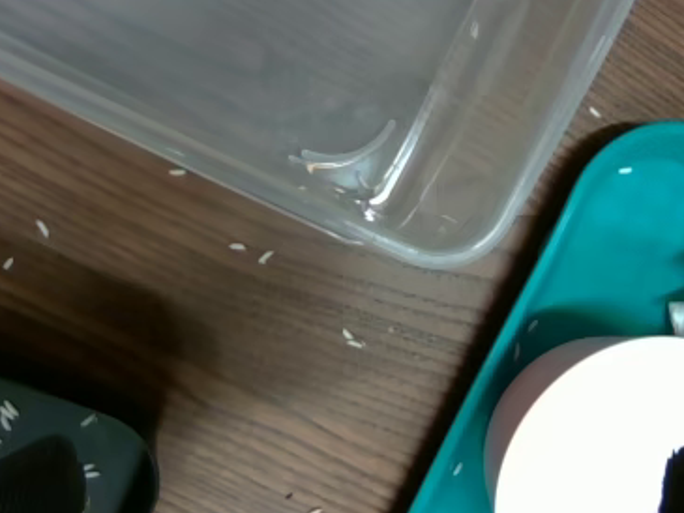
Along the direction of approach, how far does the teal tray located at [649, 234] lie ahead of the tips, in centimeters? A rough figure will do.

Approx. 17 cm.

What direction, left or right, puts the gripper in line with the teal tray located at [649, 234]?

Right.

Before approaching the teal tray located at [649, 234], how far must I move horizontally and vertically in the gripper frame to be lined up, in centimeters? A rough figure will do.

Right by 12 cm; down by 4 cm.

